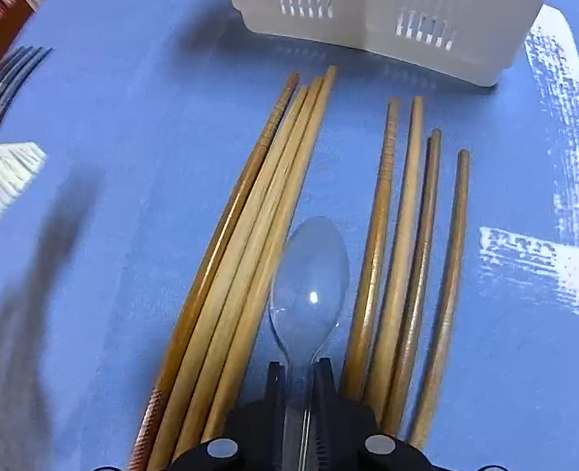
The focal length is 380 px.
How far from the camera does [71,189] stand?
164mm

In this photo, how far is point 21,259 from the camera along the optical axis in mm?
156

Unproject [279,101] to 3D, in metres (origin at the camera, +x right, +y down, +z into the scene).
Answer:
(-0.005, -0.060, 0.162)

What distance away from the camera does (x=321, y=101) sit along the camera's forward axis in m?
0.158

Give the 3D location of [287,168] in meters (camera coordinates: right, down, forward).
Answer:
(-0.001, -0.027, 0.148)

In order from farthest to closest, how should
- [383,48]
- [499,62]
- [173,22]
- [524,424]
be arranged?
[173,22], [383,48], [499,62], [524,424]

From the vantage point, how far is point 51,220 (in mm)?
160

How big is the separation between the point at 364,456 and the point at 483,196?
0.366 ft

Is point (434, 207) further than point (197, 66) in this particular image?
No

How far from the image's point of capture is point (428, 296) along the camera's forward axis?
12.9 cm

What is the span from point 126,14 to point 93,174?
0.130 m

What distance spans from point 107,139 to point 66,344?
100 millimetres

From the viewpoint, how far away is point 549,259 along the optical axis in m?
0.126

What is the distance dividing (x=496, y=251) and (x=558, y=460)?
3.53 inches

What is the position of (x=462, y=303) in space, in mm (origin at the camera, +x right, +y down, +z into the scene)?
(63, 23, 126)

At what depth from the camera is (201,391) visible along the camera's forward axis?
12.3 centimetres

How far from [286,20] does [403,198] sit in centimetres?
10.4

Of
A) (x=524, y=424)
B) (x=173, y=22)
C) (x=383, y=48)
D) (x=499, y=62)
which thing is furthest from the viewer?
(x=173, y=22)

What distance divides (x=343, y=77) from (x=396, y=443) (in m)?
0.150

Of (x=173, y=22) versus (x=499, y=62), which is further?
(x=173, y=22)

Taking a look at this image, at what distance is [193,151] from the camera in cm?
15.9

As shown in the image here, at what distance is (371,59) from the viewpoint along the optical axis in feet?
0.541

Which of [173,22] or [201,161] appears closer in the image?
[201,161]
